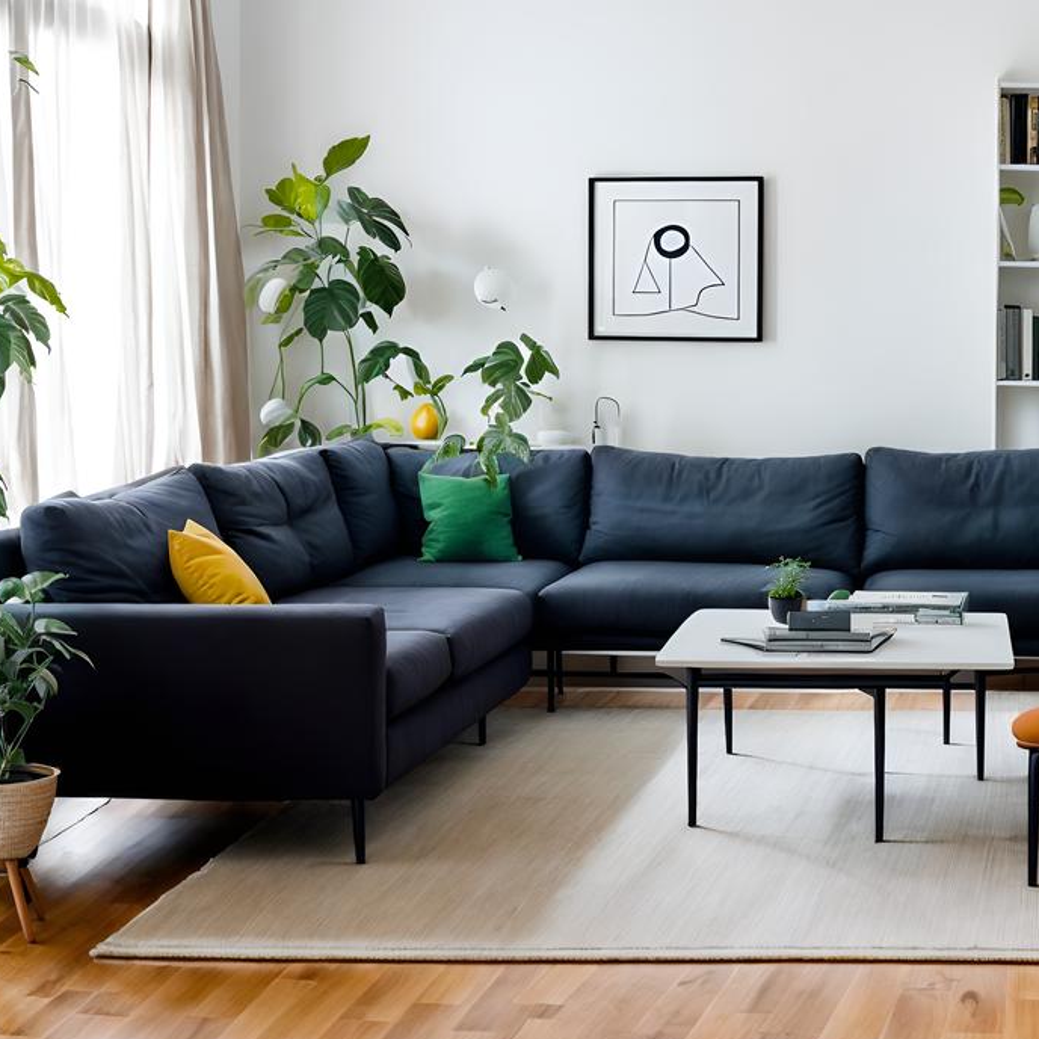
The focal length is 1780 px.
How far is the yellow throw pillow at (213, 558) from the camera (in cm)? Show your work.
Edge pixels: (185, 521), (248, 605)
True size ≈ 28.2 cm
Size in pixels = √((248 − 185)² + (605 − 521)²) = 105 px
Distance = focal length × true size ÷ size in pixels = 1780 × 28.2 ÷ 105 = 478.1 cm
